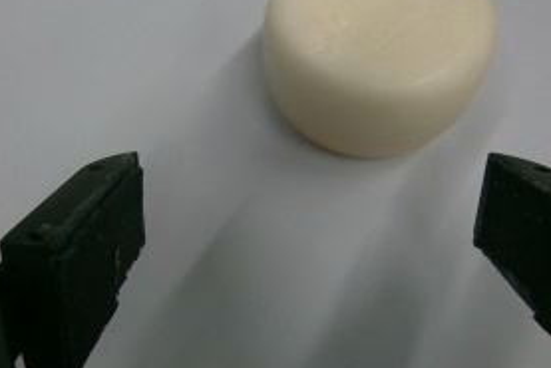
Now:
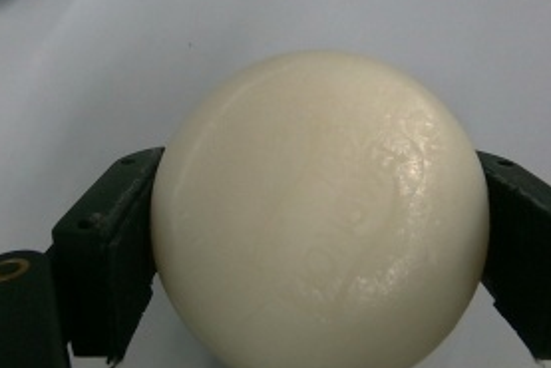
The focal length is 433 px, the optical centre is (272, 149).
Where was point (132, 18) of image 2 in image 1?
out of view
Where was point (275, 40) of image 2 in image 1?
out of view
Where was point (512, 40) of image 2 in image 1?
out of view
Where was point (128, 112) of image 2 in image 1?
out of view
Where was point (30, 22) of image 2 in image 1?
out of view
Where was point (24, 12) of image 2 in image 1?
out of view
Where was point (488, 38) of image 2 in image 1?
out of view
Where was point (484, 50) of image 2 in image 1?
out of view
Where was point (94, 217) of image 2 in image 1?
on the gripper
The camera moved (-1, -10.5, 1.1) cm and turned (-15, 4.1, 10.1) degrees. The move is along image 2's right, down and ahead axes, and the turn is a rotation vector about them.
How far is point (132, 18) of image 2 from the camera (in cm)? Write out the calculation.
Match in image 1: out of view, so can't triangulate
Depth ≈ 15.0 cm
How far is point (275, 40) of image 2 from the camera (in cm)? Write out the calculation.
Match in image 1: out of view, so can't triangulate
Depth ≈ 14.9 cm
